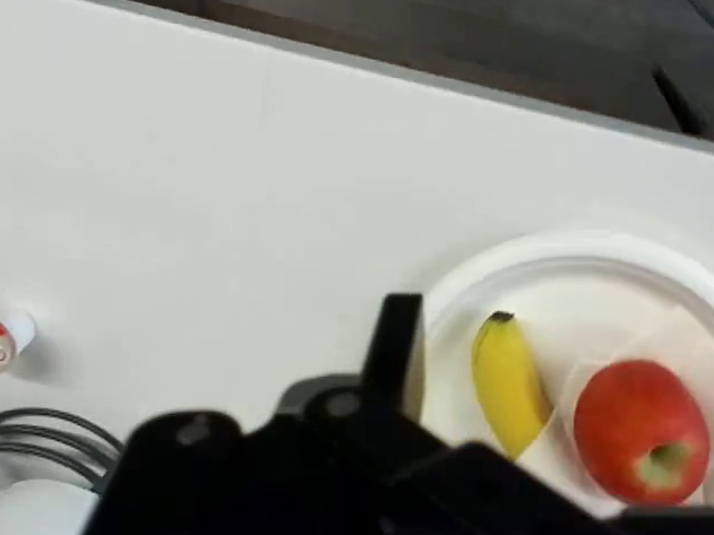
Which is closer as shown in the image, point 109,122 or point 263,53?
point 263,53

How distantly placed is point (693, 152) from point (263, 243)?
24.3cm

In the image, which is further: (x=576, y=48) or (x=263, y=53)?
(x=576, y=48)

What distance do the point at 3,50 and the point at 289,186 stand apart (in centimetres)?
17.1

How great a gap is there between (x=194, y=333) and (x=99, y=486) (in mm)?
117

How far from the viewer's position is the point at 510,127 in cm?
42.9

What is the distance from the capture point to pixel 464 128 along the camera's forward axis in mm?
435

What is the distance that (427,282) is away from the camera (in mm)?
469

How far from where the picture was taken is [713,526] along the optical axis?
0.296 feet

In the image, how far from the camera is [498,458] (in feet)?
0.312

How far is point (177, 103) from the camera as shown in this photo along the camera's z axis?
0.473 m

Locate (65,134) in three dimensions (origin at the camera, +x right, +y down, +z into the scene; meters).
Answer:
(-0.161, -0.075, 0.496)

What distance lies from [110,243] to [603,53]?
35.07 inches

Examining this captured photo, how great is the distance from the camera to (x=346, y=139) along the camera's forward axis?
1.489ft

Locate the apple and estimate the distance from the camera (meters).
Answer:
(635,426), 0.394 meters

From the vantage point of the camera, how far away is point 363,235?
470 mm

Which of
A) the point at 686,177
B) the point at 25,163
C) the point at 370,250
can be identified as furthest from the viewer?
the point at 25,163

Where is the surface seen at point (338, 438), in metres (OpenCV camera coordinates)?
(-0.002, 0.022, 0.110)
